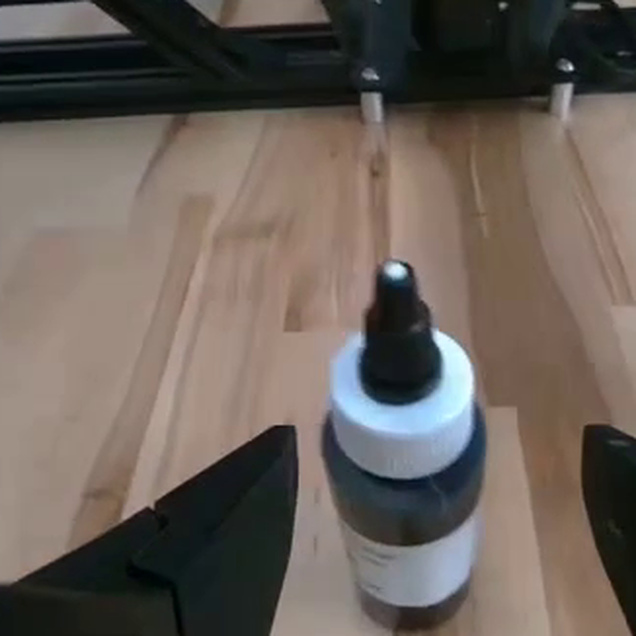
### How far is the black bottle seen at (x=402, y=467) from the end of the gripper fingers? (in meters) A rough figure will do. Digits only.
0.01

